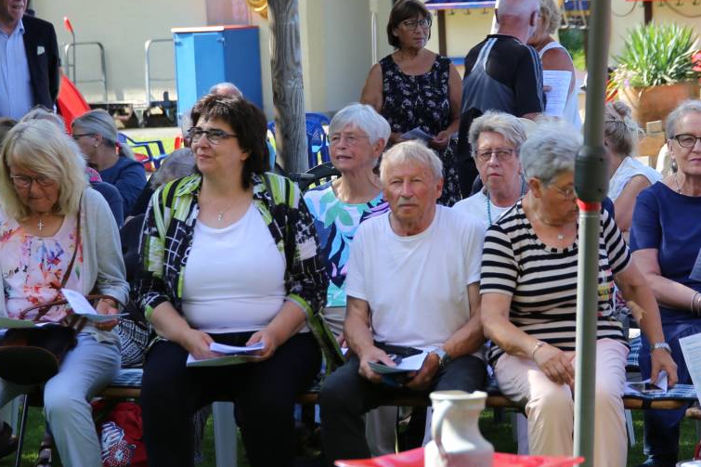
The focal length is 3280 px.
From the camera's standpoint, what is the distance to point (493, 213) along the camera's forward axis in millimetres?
12054

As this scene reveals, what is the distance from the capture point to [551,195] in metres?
10.5

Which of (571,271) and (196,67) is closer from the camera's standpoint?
(571,271)

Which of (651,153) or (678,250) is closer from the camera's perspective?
(678,250)

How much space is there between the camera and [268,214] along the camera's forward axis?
445 inches

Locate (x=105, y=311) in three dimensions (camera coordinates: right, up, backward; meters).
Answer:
(-0.86, -0.27, -11.47)

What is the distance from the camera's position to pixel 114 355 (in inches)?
451

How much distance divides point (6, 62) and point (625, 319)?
22.0ft

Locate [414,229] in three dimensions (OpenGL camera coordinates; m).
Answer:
(0.22, 0.01, -11.03)

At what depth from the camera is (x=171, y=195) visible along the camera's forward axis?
11.5 metres

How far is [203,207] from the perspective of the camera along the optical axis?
37.5 feet

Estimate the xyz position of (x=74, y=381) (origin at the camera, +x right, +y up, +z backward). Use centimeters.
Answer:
(-92, -49, -1099)

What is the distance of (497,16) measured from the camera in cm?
1538

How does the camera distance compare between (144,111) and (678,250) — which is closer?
(678,250)

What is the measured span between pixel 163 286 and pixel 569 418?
1866mm

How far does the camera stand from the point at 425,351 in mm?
10820

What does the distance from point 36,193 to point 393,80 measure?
4256 mm

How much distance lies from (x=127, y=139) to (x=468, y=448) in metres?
15.2

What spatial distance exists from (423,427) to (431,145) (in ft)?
10.3

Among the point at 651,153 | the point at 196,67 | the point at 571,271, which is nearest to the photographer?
the point at 571,271

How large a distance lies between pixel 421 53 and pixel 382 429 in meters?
4.35

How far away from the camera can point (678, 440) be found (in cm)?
1251

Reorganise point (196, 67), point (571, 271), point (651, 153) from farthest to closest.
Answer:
point (196, 67) > point (651, 153) > point (571, 271)
